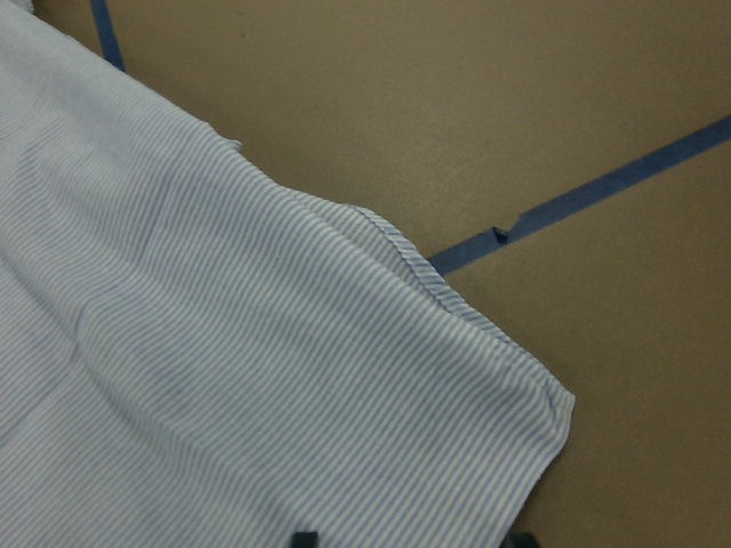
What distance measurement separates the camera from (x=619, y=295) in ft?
0.623

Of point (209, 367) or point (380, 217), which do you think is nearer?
point (209, 367)

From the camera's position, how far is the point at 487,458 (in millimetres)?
165

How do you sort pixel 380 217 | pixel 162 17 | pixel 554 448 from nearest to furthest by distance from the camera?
pixel 554 448
pixel 380 217
pixel 162 17

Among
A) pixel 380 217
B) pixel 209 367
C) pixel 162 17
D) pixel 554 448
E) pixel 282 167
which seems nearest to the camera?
pixel 554 448

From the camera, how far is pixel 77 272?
0.690 ft

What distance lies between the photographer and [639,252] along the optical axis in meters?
0.197

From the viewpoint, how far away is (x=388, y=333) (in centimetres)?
17.8

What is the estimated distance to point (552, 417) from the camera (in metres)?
0.167

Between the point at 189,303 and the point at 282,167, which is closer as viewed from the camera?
the point at 189,303

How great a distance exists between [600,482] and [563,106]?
158 millimetres

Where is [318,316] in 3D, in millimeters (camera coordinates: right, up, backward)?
(-17, -16, -185)

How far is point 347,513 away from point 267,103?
0.195m

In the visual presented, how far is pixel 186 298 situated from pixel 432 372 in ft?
0.317

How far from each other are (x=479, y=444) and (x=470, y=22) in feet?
0.699

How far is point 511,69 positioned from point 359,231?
0.118 m

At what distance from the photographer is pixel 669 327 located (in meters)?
0.182

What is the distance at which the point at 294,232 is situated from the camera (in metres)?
0.186

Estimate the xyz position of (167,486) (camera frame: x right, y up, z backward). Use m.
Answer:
(-0.066, -0.071, -0.175)

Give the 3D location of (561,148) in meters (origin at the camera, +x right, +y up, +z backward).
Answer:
(0.083, 0.052, -0.224)

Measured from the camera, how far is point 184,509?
17.1 centimetres

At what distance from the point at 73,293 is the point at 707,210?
0.245 m

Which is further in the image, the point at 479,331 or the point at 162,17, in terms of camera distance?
the point at 162,17
